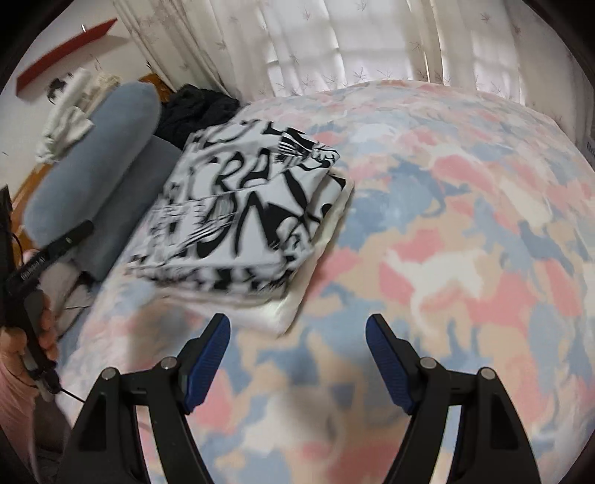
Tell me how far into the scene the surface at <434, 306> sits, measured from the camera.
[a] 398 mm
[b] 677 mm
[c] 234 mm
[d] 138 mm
[c] 234 mm
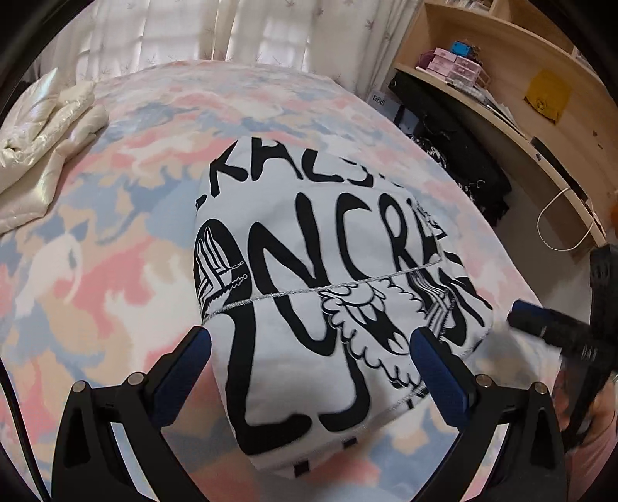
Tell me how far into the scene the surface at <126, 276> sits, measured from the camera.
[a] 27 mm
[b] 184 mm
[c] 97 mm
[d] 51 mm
[b] 184 mm
